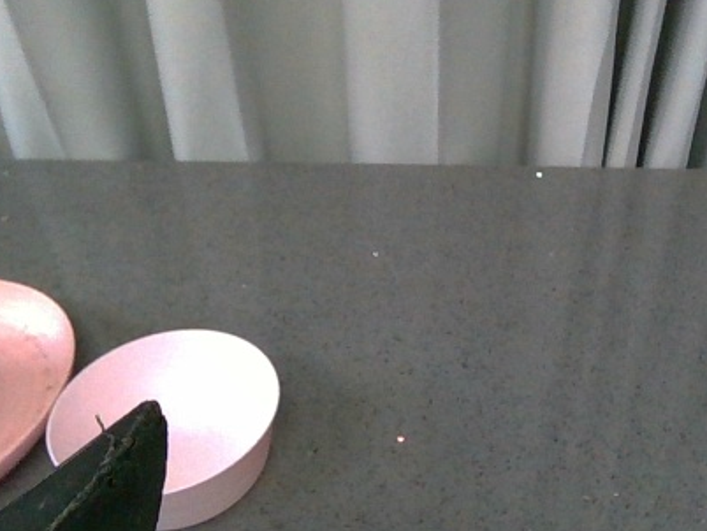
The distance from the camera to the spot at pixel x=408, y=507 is 0.37 meters.
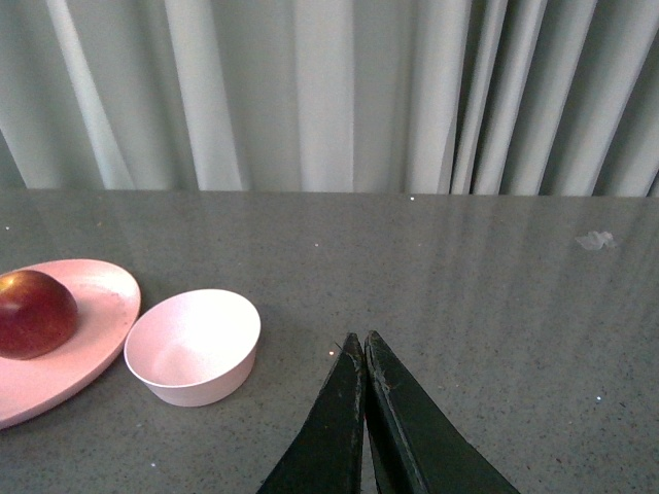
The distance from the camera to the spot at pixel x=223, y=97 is 0.63 meters.
